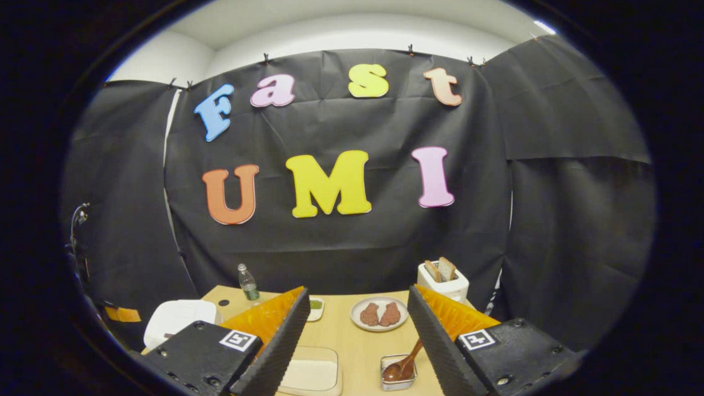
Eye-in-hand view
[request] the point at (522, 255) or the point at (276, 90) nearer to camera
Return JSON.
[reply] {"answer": "point at (522, 255)"}
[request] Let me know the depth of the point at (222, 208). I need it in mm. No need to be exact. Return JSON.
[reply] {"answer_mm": 840}
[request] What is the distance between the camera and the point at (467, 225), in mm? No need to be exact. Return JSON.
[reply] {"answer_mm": 859}
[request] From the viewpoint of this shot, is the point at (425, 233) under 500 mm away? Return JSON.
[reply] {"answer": false}
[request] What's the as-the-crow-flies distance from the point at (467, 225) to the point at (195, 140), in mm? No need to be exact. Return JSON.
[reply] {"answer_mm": 1500}
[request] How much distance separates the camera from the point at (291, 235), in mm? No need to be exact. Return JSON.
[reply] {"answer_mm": 869}
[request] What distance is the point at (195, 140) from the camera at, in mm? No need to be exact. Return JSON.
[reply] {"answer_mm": 807}
